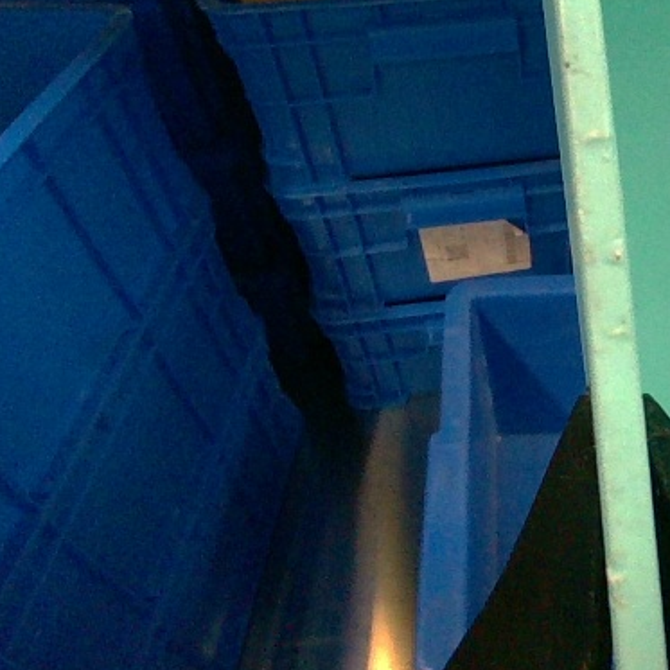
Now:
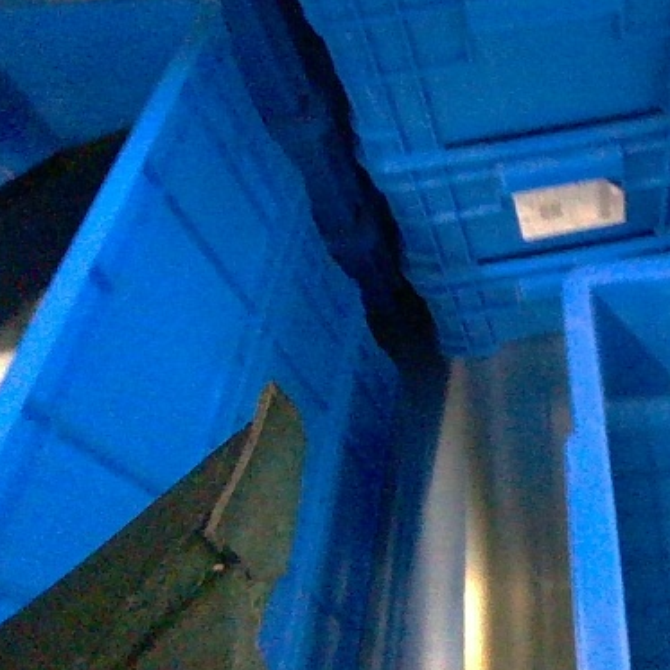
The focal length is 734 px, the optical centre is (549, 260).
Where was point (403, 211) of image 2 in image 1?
[309, 243]
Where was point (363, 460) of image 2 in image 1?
[253, 505]
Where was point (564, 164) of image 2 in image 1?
[468, 201]
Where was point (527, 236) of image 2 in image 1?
[434, 277]
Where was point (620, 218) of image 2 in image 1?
[526, 264]
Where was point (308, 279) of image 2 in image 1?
[204, 301]
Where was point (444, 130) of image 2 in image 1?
[351, 160]
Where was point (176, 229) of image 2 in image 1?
[56, 215]
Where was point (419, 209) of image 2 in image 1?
[326, 242]
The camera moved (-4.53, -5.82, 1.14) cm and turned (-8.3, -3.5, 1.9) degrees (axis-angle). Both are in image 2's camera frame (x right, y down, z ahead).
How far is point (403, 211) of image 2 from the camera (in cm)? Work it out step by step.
Match in image 1: (309, 243)
Lens distortion: small
Corrected for the turn = (309, 243) rotated by (8.3, 3.5, -1.9) degrees = (353, 144)
Disparity in y = 144 − 211 = -67 px
Pixels from centre = 144 − 260 = -116 px
Depth = (focal length × move down − pixels from centre × move ahead) ÷ disparity = (734 × (-5.82) − (-116) × 1.14) ÷ (-67) = (-4271.88 − (-132.24)) ÷ (-67) = -4139.64 ÷ (-67) = 61.8 cm
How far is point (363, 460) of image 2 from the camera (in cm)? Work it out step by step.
Match in image 1: (253, 505)
Lens distortion: small
Corrected for the turn = (253, 505) rotated by (8.3, 3.5, -1.9) degrees = (320, 396)
Disparity in y = 396 − 460 = -64 px
Pixels from centre = 396 − 260 = 136 px
Depth = (focal length × move down − pixels from centre × move ahead) ÷ disparity = (734 × (-5.82) − 136 × 1.14) ÷ (-64) = (-4271.88 − 155.04) ÷ (-64) = -4426.92 ÷ (-64) = 69.2 cm
